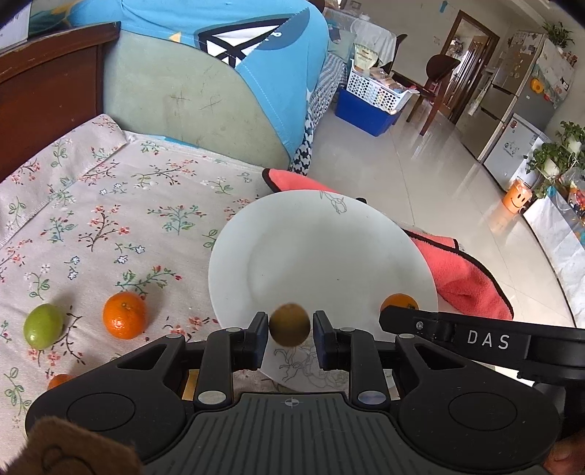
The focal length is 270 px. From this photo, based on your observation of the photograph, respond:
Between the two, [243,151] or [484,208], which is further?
[484,208]

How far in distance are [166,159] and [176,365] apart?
1.006ft

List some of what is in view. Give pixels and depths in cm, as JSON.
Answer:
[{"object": "brown fruit", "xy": [290, 323], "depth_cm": 13.6}]

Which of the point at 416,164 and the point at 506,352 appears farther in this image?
the point at 416,164

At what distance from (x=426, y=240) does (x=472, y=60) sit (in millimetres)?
5305

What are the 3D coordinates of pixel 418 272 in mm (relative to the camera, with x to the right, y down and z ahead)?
(123, 19, 247)

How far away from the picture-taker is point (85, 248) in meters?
0.19

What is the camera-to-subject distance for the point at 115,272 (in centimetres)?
18.8

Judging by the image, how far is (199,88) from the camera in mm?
290

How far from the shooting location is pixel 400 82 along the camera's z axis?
176.8 centimetres

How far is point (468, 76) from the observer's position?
3218mm

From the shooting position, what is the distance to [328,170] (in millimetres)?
1076

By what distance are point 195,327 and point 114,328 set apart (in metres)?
0.06

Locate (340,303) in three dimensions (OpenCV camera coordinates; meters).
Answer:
(0.039, 0.042, 0.221)

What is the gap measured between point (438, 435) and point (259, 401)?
4.4 cm

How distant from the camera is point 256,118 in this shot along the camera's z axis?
0.31 meters

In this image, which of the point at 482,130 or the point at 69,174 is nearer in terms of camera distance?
the point at 69,174

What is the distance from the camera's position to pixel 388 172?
4.096ft
